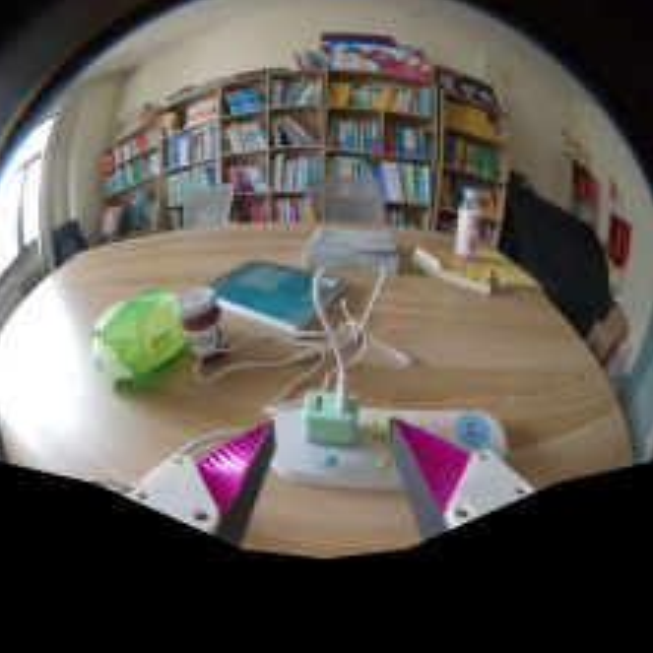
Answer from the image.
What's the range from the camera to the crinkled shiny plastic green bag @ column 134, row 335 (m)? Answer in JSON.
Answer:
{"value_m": 0.277}
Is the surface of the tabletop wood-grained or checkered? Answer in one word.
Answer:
Wood-grained
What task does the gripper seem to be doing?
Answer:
It seems to be plugging a charger into a power strip or unplugging it.
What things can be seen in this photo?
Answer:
There is a table with a power strip, a green charger, white cables, a jar, a green plastic bag, books and a bottle, with chairs and full bookshelves behind it.
